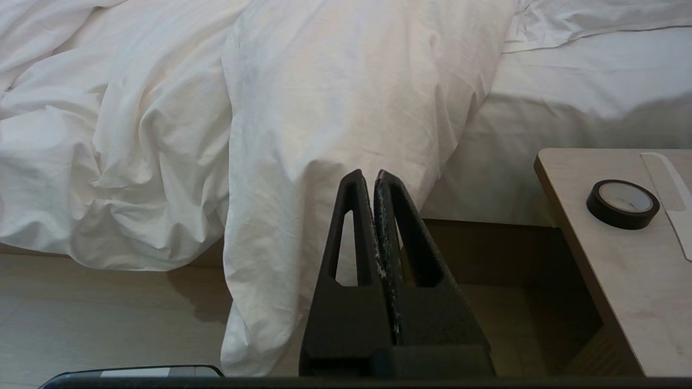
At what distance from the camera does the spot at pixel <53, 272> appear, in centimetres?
95.9
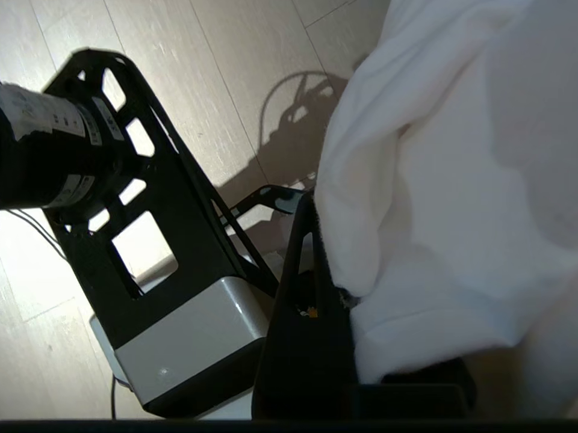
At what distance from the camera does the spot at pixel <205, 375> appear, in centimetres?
31.1
